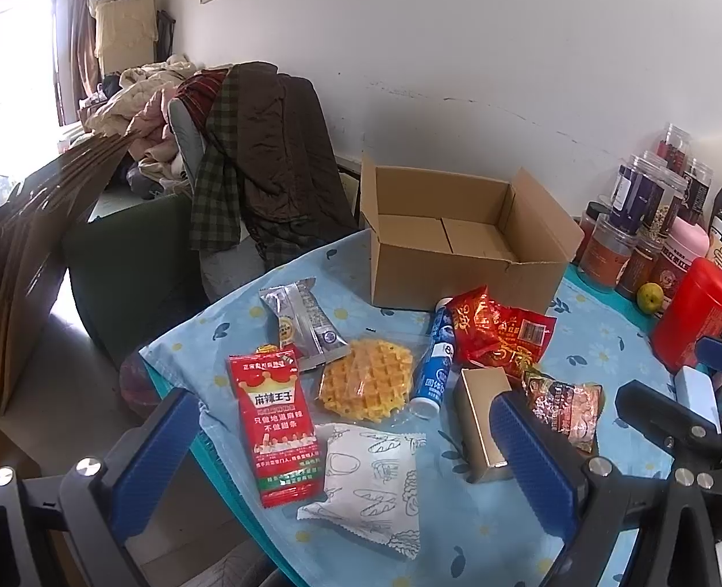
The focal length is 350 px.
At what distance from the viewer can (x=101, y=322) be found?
0.91 meters

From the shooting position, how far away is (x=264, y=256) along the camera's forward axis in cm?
92.7

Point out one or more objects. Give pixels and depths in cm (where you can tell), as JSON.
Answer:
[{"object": "gold box", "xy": [480, 423]}, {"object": "waffle", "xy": [365, 380], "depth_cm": 30.1}, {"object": "silver packet", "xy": [302, 319], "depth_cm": 33.1}, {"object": "open cardboard box", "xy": [457, 245]}, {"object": "red strip packet", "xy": [276, 429], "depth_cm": 26.2}, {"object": "white bread packet", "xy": [371, 480], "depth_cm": 21.4}]

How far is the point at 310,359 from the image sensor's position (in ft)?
1.05

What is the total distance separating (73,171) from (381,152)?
892mm

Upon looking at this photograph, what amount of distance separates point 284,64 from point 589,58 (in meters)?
1.13

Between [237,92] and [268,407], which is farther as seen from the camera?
[237,92]

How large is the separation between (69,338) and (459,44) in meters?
1.76

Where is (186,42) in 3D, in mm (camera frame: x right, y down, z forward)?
(-1196, -1765, 1789)

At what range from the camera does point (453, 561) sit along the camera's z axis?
0.20 metres

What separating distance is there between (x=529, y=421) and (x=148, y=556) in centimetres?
107.2

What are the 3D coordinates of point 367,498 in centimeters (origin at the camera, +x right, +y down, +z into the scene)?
(0.6, 13.4, 20.4)

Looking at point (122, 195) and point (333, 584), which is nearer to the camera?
point (333, 584)

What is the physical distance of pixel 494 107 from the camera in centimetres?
71.0

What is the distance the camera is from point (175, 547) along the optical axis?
0.67m

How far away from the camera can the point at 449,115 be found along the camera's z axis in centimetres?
80.8

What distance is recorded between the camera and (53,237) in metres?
0.63

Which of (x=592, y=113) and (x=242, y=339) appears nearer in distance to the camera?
(x=242, y=339)
